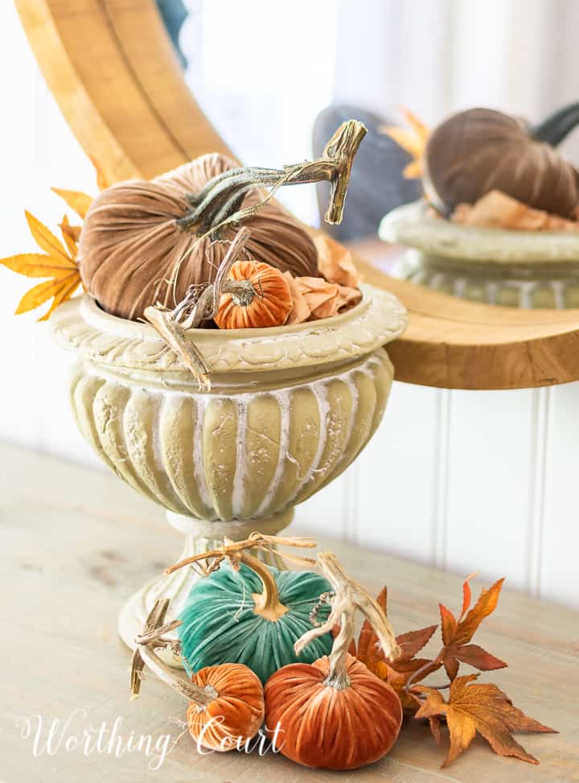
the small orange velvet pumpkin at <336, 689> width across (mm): 92
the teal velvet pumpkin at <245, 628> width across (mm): 109
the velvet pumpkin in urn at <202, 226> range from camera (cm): 120.0
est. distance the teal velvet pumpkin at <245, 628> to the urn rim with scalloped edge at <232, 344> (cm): 20.5
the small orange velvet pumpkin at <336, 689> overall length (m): 0.147
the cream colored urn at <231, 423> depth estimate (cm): 116.2
